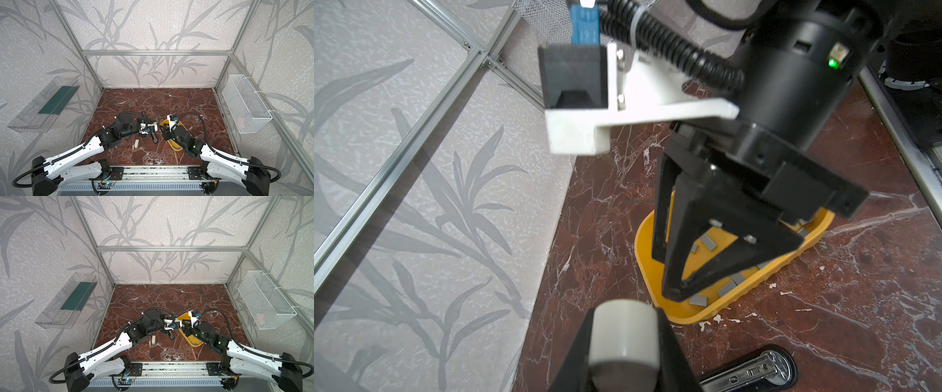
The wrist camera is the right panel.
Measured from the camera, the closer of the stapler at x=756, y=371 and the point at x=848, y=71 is the point at x=848, y=71.
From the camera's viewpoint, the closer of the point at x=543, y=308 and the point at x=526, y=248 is the point at x=543, y=308.
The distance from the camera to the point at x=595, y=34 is 9.6 cm.
